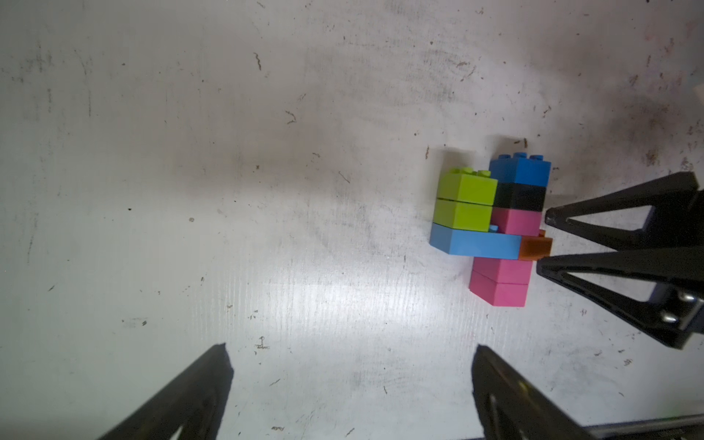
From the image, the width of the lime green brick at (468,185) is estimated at 2.6 centimeters.
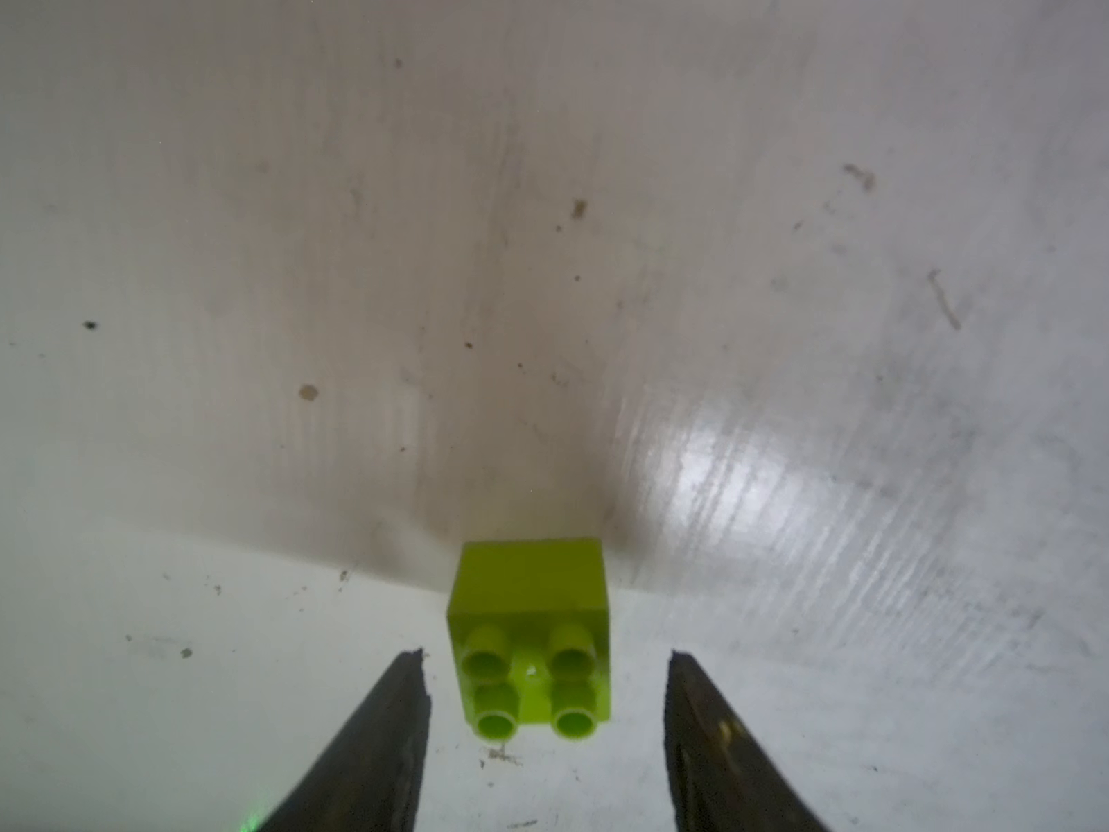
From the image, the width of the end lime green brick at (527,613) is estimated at 2.9 centimeters.
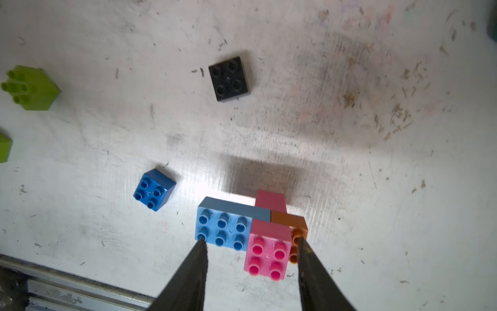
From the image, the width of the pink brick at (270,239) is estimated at 3.0 centimeters.
